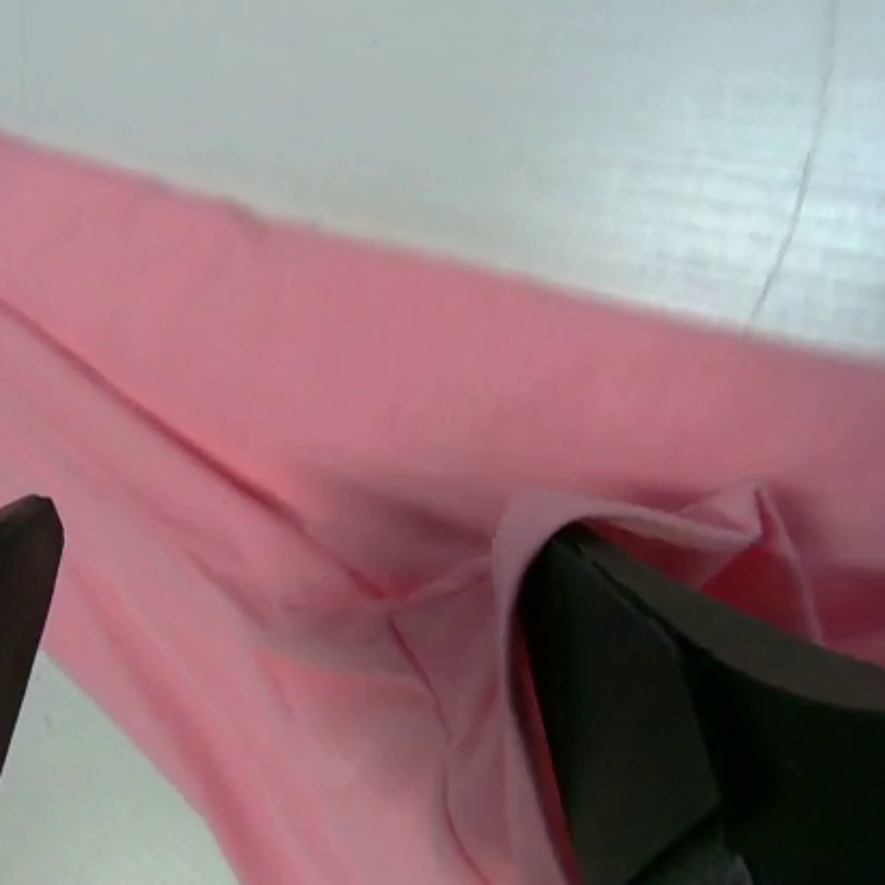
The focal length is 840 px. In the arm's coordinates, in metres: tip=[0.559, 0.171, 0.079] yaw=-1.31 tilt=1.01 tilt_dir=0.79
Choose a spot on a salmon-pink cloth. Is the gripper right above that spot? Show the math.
Salmon-pink cloth: at (308, 443)
Where the gripper would land: (458, 481)
Error right in the image ≈ -0.045 m
Error up in the image ≈ 0.006 m
Image right, in the arm's axes = (cos(yaw), sin(yaw)) = (cos(-1.31), sin(-1.31)) = (0.258, -0.966)
Image up, in the arm's axes = (-sin(yaw), cos(yaw)) = (0.966, 0.258)
Move = error right × image right + error up × image up = -0.045 × (0.258, -0.966) + 0.006 × (0.966, 0.258) = (-0.006, 0.045) m
Goal = tip + move = (0.559, 0.171) + (-0.006, 0.045) = (0.553, 0.216) m
Distance to move = √((-0.006)² + 0.045²) = 0.045 m
Lined up (within 0.02 m)? 0.045 ≥ 0.02, so no
